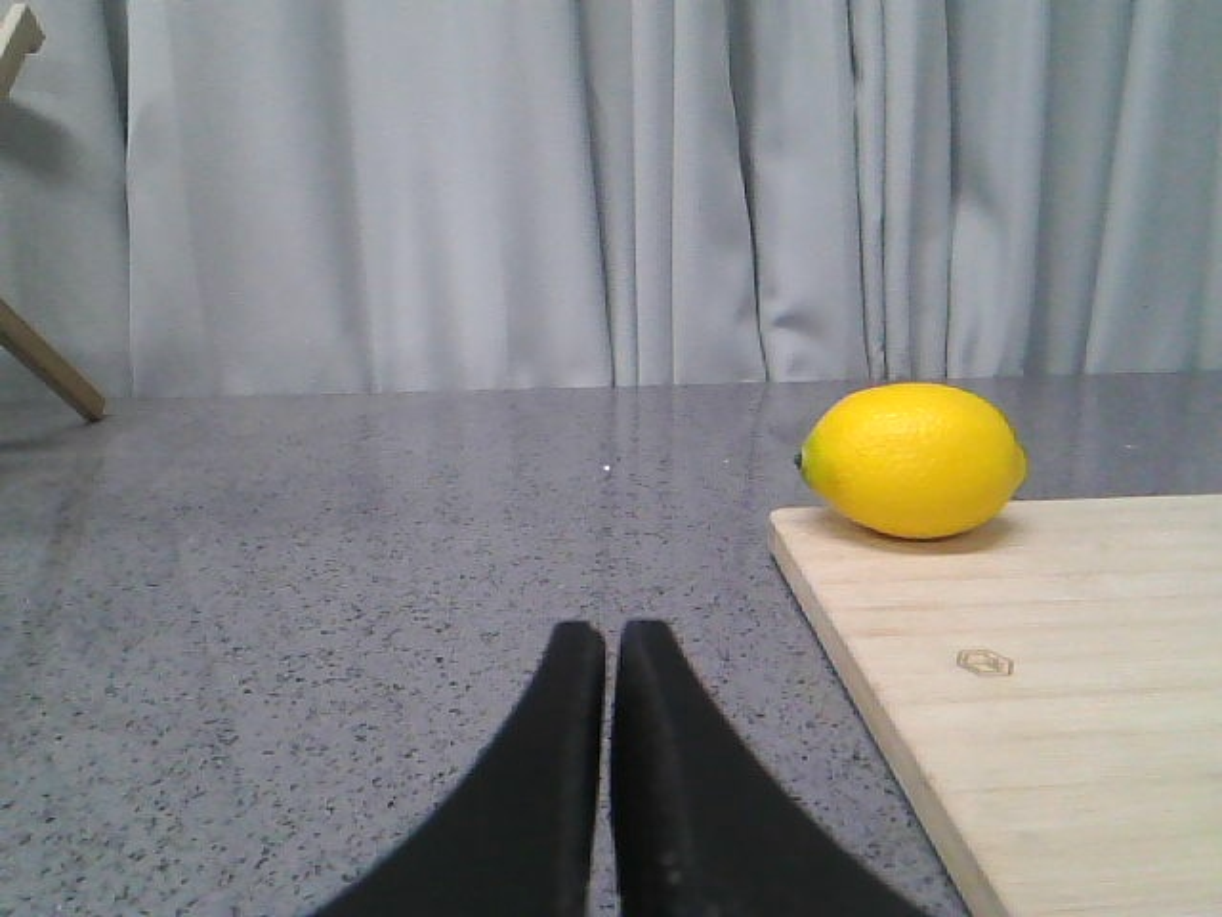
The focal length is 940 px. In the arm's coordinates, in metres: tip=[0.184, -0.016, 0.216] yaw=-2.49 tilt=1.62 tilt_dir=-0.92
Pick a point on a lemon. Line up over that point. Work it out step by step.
Lemon: pixel (919, 459)
Spot straight below the gripper: below the picture
Error right in the picture ≈ 0.124 m
Error up in the picture ≈ 0.241 m
Picture right, in the arm's axes = (cos(yaw), sin(yaw)) = (cos(-2.49), sin(-2.49)) = (-0.795, -0.606)
Picture up, in the arm's axes = (-sin(yaw), cos(yaw)) = (0.606, -0.795)
Move = error right × picture right + error up × picture up = 0.124 × (-0.795, -0.606) + 0.241 × (0.606, -0.795) = (0.047, -0.267) m
Goal = tip + move = (0.184, -0.016) + (0.047, -0.267) = (0.231, -0.283) m
Distance to move = √(0.047² + (-0.267)²) = 0.271 m
Lined up before moving (within 0.02 m)? 0.271 ≥ 0.02, so no
